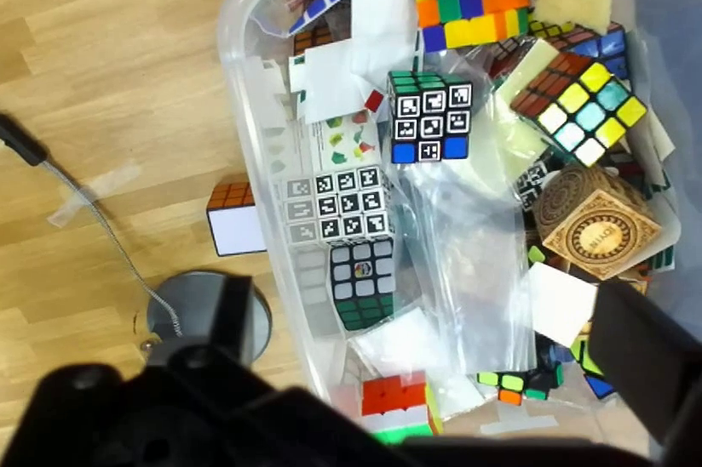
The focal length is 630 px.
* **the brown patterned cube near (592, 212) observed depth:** 44 centimetres.
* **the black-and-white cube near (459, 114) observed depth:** 45 centimetres.
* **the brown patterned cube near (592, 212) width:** 8 centimetres.
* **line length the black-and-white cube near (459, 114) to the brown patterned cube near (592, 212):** 12 centimetres.
